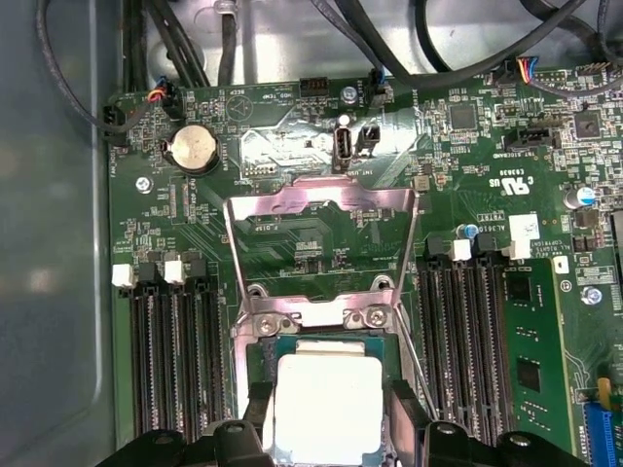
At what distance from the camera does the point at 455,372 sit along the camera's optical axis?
0.536 ft

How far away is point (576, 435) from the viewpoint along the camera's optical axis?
0.165 m

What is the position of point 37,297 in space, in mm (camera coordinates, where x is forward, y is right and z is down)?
(126, -89, 20)

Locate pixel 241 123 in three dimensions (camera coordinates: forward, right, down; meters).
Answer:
(0.175, -0.031, -0.052)

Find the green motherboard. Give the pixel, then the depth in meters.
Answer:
[466, 184], 0.174 meters

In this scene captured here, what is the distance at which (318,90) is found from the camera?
175mm

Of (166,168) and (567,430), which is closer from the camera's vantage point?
(567,430)

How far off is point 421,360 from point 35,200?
159 millimetres

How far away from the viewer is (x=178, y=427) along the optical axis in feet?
0.527

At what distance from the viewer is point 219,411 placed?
6.36 inches

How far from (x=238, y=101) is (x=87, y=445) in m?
0.154

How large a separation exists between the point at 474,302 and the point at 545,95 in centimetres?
10.3

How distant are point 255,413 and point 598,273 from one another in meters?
0.160

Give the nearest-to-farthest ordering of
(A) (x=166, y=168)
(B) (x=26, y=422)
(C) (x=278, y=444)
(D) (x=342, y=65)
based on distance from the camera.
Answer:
1. (B) (x=26, y=422)
2. (C) (x=278, y=444)
3. (A) (x=166, y=168)
4. (D) (x=342, y=65)

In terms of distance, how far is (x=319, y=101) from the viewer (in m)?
0.177

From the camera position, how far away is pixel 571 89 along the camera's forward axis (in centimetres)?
18.0

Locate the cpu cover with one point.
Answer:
(321, 195)

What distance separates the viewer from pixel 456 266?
6.30 inches
